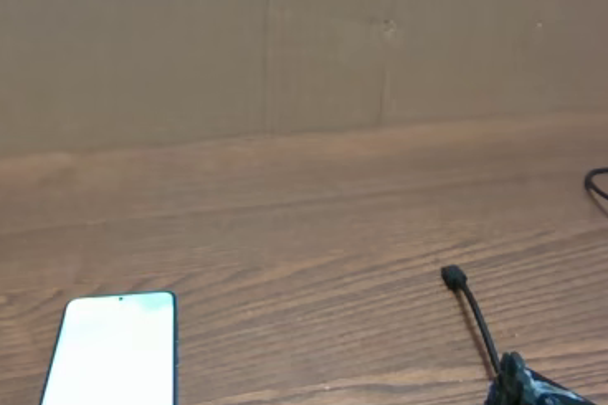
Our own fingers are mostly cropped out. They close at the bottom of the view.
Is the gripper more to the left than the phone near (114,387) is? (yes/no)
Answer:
No
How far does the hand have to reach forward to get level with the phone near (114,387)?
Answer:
~154 millimetres
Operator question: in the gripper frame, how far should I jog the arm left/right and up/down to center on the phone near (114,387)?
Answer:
Left by 70 millimetres, down by 156 millimetres
